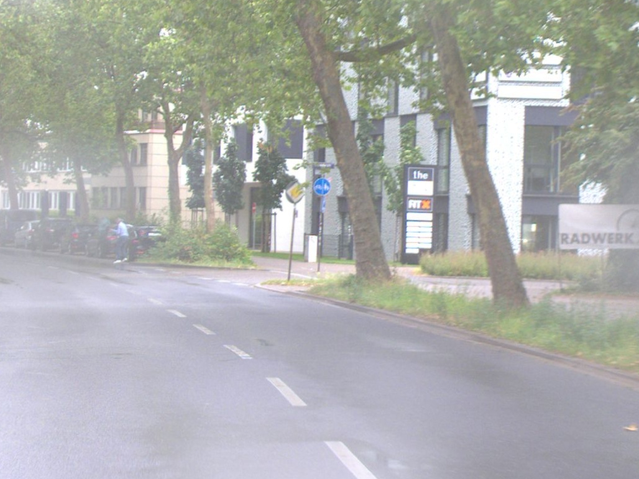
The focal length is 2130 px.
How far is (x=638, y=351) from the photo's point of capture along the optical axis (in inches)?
940

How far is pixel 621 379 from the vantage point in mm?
22386

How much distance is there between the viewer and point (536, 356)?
25514mm

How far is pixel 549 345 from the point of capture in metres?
27.1

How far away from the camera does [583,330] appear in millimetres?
26211

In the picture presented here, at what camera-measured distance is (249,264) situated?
75.2 m

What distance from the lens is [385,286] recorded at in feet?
155

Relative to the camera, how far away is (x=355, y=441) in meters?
15.5
